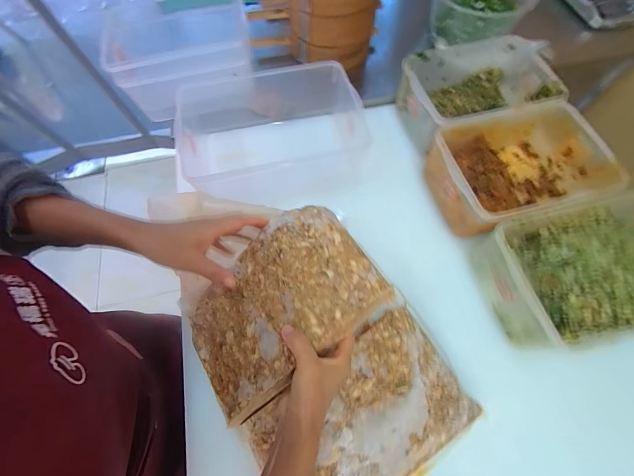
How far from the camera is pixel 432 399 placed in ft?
1.209

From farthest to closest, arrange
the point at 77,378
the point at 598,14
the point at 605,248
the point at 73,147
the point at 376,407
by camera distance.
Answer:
the point at 73,147 > the point at 598,14 > the point at 605,248 > the point at 376,407 > the point at 77,378

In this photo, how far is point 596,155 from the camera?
0.480 metres

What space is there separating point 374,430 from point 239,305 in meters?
0.234

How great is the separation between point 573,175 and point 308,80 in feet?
1.767

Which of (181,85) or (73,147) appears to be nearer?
(181,85)

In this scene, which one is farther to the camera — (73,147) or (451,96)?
(73,147)

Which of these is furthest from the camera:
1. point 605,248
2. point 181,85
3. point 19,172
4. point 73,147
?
point 73,147

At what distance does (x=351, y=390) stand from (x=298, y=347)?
0.427ft

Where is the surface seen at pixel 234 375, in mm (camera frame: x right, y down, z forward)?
(-103, 170, 342)

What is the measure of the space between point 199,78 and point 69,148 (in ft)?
4.752

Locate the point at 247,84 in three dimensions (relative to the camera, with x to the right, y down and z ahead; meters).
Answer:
(-0.137, -0.302, 0.543)

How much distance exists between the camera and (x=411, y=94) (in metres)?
0.555

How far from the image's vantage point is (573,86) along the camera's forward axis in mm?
783

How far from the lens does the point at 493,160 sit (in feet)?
1.694

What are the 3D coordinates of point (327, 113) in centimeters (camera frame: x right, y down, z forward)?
(2.4, -28.1, 62.4)

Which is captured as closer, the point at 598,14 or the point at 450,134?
the point at 450,134

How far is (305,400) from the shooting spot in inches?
10.80

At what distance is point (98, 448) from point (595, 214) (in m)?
0.693

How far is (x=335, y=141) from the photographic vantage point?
615 millimetres

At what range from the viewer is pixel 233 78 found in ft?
1.720

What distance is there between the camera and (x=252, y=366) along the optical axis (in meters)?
0.328

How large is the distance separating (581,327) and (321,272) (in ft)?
1.344
